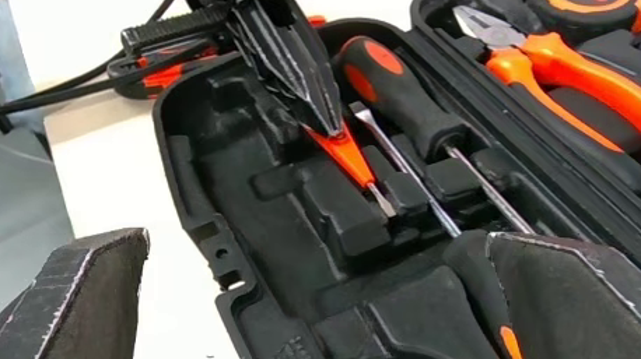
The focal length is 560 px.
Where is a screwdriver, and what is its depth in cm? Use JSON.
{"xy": [377, 73], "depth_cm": 27.4}
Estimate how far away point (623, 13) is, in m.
0.282
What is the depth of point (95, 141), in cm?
31.4
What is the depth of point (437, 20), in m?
0.312
